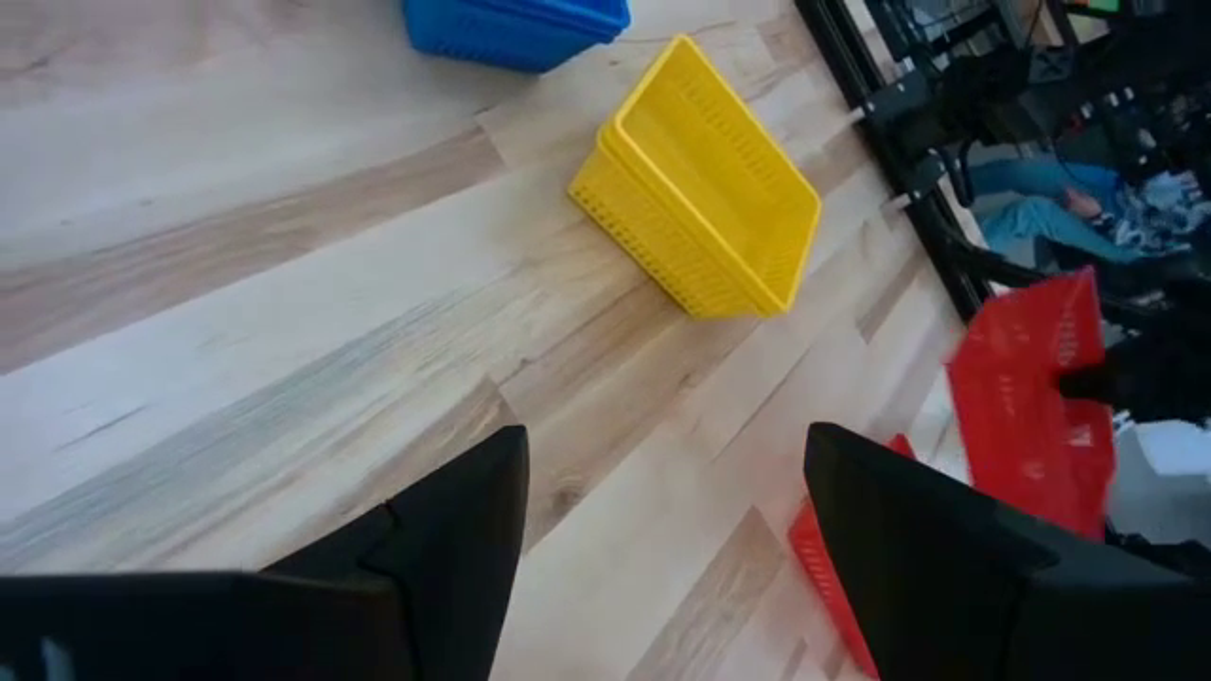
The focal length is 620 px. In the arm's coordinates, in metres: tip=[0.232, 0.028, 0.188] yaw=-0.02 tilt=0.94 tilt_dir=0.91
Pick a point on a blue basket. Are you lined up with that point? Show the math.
Blue basket: pixel (523, 34)
Where the gripper would land, going straight down: (336, 521)
Gap right in the image ~ 0.045 m
Gap up in the image ~ 0.253 m
Image right, in the arm's axes = (cos(yaw), sin(yaw)) = (cos(-0.02), sin(-0.02)) = (1.000, -0.020)
Image up, in the arm's axes = (-sin(yaw), cos(yaw)) = (0.020, 1.000)
Move = gap right * image right + gap up * image up = 0.045 * (1.000, -0.020) + 0.253 * (0.020, 1.000) = (0.050, 0.252) m
Target = tip + move = (0.232, 0.028) + (0.050, 0.252) = (0.282, 0.280) m
Distance to move = sqrt(0.050**2 + 0.252**2) = 0.257 m
Lined up (within 0.02 m)? 0.257 >= 0.02, so no
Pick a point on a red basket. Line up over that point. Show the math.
Red basket: pixel (805, 545)
Where the gripper would land, going straight down: (336, 521)
Gap right in the image ~ 0.300 m
Gap up in the image ~ -0.003 m
Image right, in the arm's axes = (cos(yaw), sin(yaw)) = (cos(-0.02), sin(-0.02)) = (1.000, -0.020)
Image up, in the arm's axes = (-sin(yaw), cos(yaw)) = (0.020, 1.000)
Move = gap right * image right + gap up * image up = 0.300 * (1.000, -0.020) + (-0.003) * (0.020, 1.000) = (0.300, -0.009) m
Target = tip + move = (0.232, 0.028) + (0.300, -0.009) = (0.532, 0.019) m
Distance to move = sqrt(0.300**2 + (-0.009)**2) = 0.300 m
Lined up before the move (within 0.02 m)? 0.300 >= 0.02, so no
